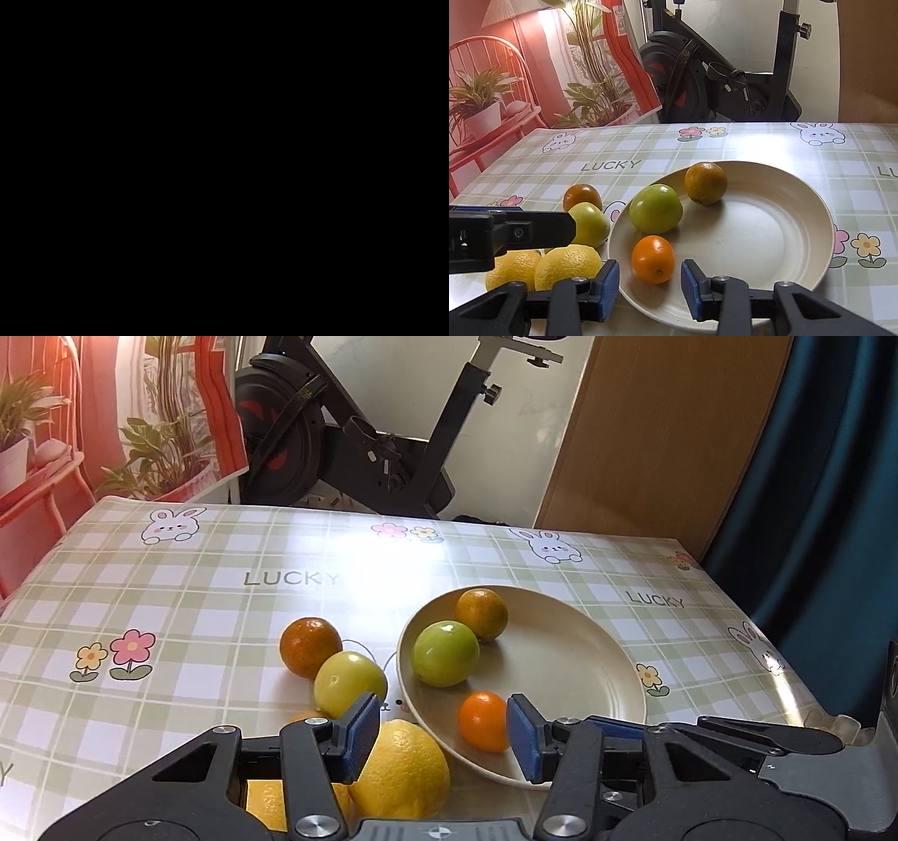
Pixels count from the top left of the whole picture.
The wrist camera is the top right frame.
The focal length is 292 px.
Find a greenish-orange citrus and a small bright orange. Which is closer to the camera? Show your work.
Greenish-orange citrus: at (706, 183), depth: about 26.7 cm
Small bright orange: at (653, 259), depth: about 21.1 cm
Comparison: 21.1 < 26.7
Answer: small bright orange
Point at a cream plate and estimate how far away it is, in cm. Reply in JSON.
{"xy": [798, 218], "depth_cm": 23.4}
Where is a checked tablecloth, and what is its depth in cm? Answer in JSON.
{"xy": [884, 210], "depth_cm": 21.7}
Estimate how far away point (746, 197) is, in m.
0.28
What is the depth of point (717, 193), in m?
0.27
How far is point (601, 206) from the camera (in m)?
0.32
